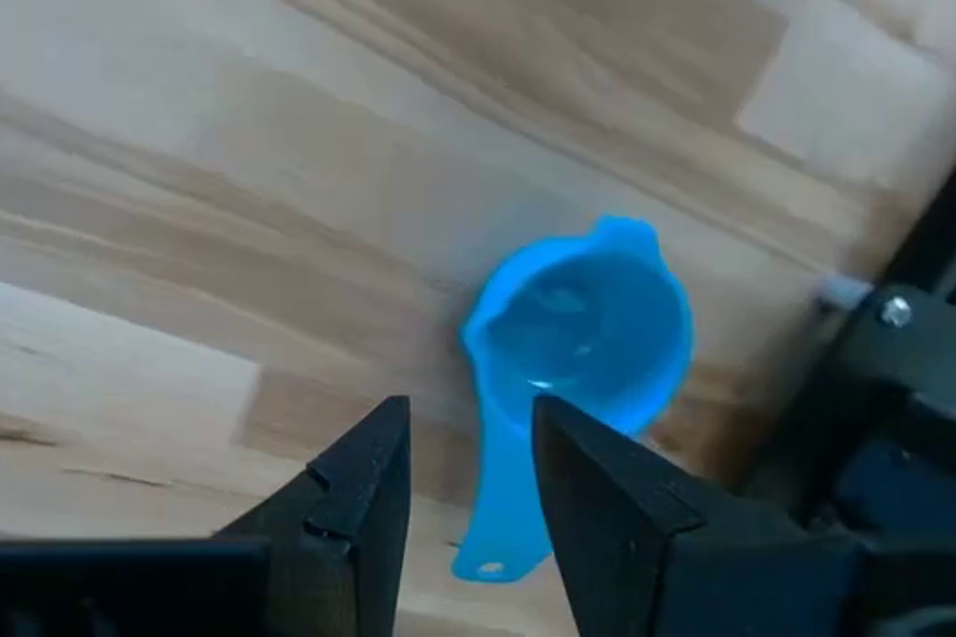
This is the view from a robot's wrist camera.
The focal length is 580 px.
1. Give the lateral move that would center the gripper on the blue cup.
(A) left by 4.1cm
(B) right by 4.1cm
B
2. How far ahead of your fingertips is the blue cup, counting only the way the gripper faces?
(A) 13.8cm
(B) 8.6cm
B
